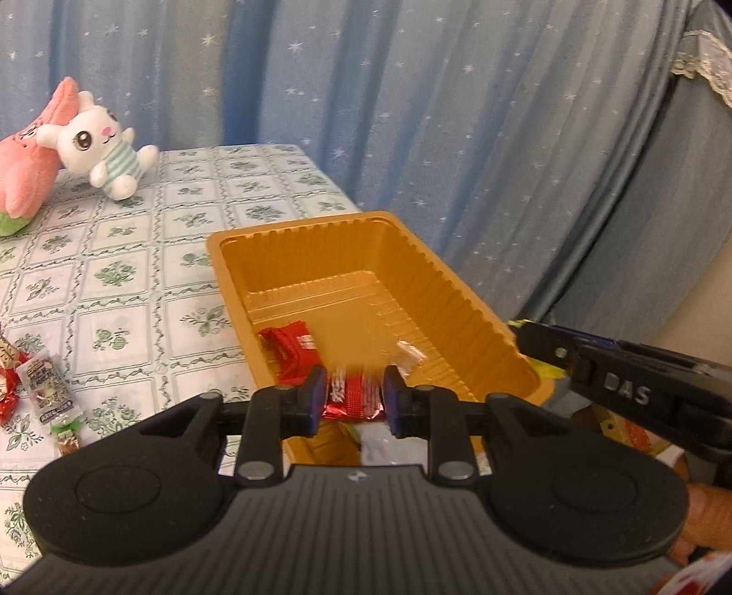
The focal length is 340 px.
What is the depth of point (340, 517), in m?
0.049
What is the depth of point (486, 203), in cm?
99.6
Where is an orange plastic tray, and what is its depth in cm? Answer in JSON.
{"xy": [359, 278], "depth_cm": 39.0}
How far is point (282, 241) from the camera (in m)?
0.328
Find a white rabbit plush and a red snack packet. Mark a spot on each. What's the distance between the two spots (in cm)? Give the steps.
White rabbit plush: at (92, 145), depth ~ 32.6 cm
Red snack packet: at (293, 343), depth ~ 27.0 cm
Gap in the image plane ~ 38.4 cm
Depth gap = 32.6 - 27.0 = 5.6 cm
Straight-line distance = sqrt(gap in the image plane**2 + depth gap**2) = sqrt(38.4**2 + 5.6**2) = 38.8 cm
